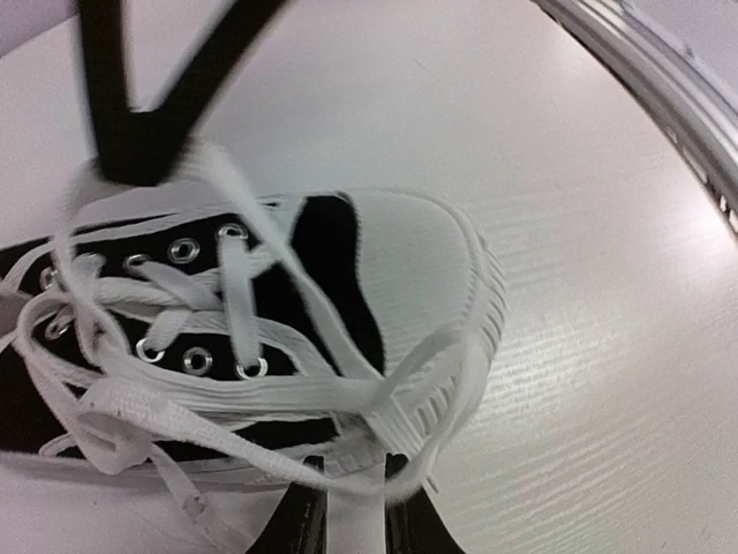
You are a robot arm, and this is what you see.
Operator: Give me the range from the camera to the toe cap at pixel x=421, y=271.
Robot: Approximately 11.6 cm
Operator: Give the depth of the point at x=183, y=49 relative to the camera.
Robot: Approximately 27.6 cm
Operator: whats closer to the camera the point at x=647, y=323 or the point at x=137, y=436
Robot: The point at x=137, y=436
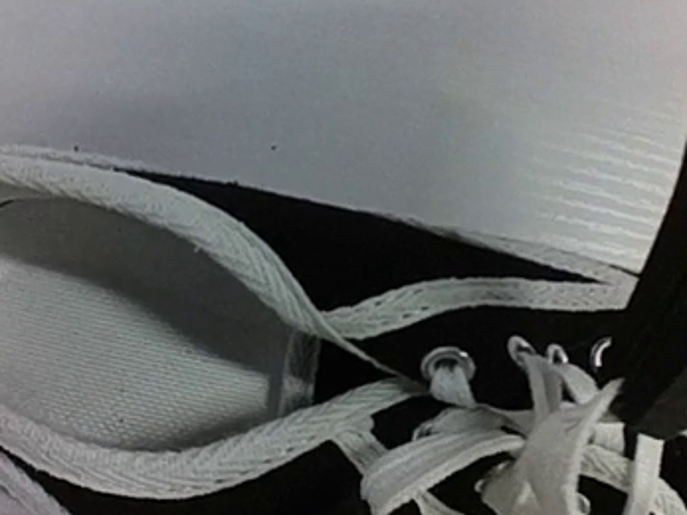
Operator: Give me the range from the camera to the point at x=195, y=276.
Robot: Approximately 13.9 cm
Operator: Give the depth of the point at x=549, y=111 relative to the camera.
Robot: Approximately 20.5 cm
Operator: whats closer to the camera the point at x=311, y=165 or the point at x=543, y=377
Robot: The point at x=543, y=377
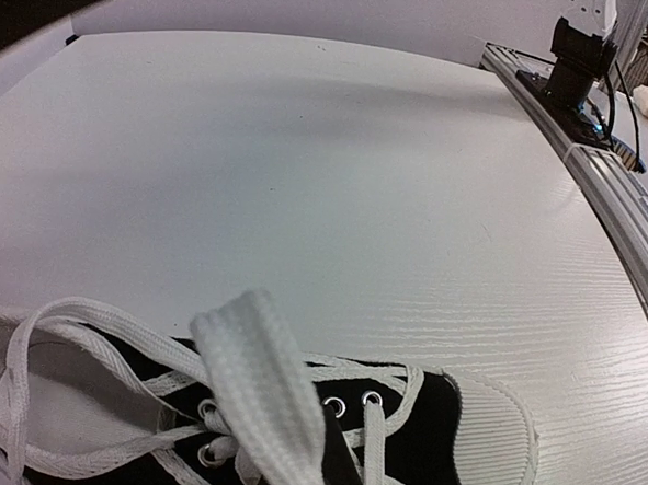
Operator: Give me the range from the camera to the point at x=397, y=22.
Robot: Approximately 52.9 cm
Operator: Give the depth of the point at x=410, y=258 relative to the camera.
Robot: Approximately 23.8 cm
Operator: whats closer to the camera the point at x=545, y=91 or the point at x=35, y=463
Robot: The point at x=35, y=463
